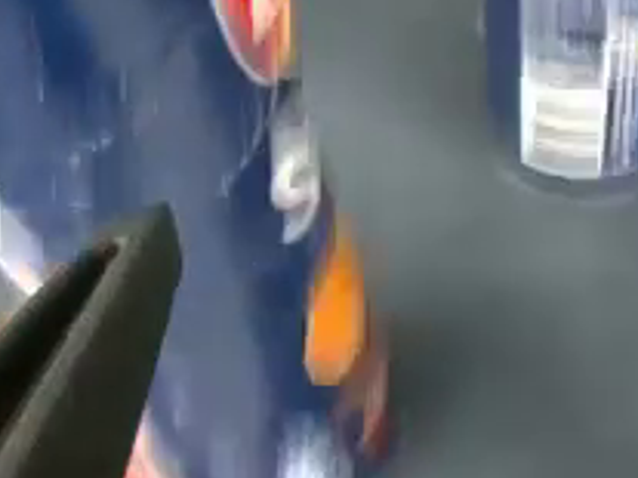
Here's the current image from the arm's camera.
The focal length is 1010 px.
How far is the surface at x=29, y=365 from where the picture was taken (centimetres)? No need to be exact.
10 centimetres
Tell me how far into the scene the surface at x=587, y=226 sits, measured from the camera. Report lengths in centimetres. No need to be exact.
29 centimetres
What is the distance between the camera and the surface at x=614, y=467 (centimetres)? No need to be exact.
24 centimetres
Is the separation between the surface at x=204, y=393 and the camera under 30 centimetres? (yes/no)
Yes
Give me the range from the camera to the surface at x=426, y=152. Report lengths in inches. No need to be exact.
13 inches
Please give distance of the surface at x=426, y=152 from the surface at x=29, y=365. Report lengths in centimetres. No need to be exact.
24 centimetres
